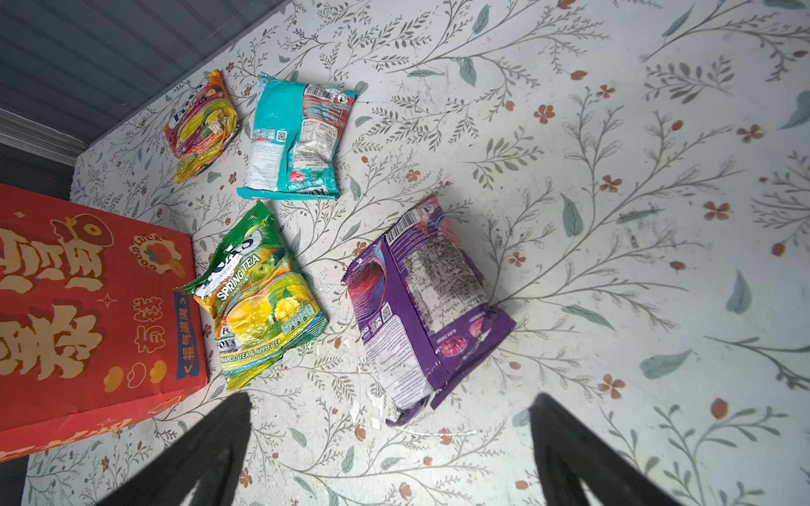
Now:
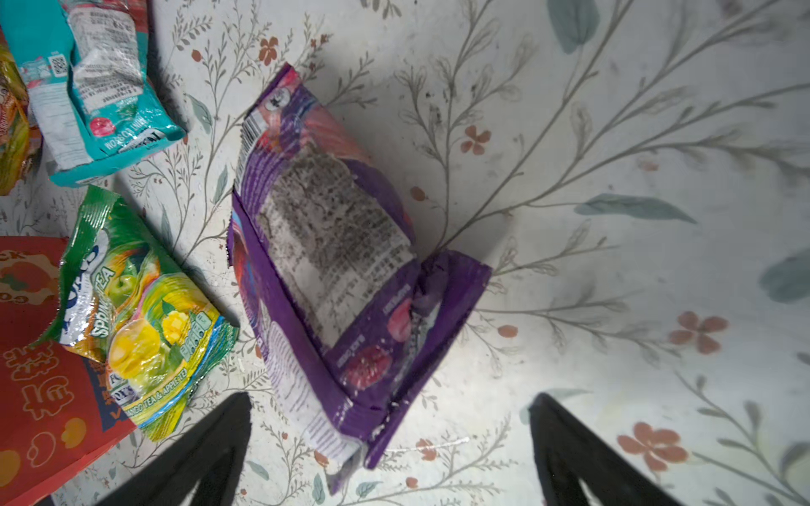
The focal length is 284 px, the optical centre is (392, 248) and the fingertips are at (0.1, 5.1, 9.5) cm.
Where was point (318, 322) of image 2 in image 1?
[431, 318]
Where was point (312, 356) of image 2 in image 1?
[422, 335]
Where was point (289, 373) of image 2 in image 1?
[394, 346]
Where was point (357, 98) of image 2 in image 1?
[458, 217]
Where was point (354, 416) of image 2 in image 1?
[437, 372]
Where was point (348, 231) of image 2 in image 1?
[458, 281]
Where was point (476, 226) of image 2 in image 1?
[509, 302]
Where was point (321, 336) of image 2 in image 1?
[430, 326]
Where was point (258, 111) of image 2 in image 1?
[416, 210]
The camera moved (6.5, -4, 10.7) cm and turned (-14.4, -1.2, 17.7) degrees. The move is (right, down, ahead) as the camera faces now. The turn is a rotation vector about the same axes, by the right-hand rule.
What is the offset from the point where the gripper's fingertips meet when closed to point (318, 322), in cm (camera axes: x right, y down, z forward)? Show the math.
Match in image 1: (431, 318)
Lens distortion: small
With the camera's turn undone = (431, 318) rotated by (14.4, 1.2, -17.7) degrees = (444, 231)
Disparity in x = 444 − 318 = 126 px
Pixels from centre = 444 − 392 = 52 px
Depth = (focal length × move right − pixels from centre × move ahead) ÷ disparity = (284 × 6.5 − 52 × 10.7) ÷ 126 = (1846 − 556.4) ÷ 126 = 1289.6 ÷ 126 = 10.2 cm
Right of the camera ≈ -2.6 cm
Down from the camera ≈ 2.5 cm
From the fingertips = (right, down, depth) − fingertips = (-2.6, 2.5, 10.2) − (0.1, 5.1, 9.5) = (-2.7, -2.6, 0.7) cm
Between the fingers? no
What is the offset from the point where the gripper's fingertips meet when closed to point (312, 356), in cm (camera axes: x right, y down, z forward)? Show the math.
Match in image 1: (422, 335)
Lens distortion: small
With the camera's turn undone = (422, 335) rotated by (14.4, 1.2, -17.7) degrees = (440, 249)
Disparity in x = 440 − 312 = 128 px
Pixels from centre = 440 − 392 = 48 px
Depth = (focal length × move right − pixels from centre × move ahead) ÷ disparity = (284 × 6.5 − 48 × 10.7) ÷ 128 = (1846 − 513.6) ÷ 128 = 1332.4 ÷ 128 = 10.4 cm
Right of the camera ≈ -2.9 cm
Down from the camera ≈ 3.7 cm
From the fingertips = (right, down, depth) − fingertips = (-2.9, 3.7, 10.4) − (0.1, 5.1, 9.5) = (-3.0, -1.4, 0.9) cm
Between the fingers? maybe
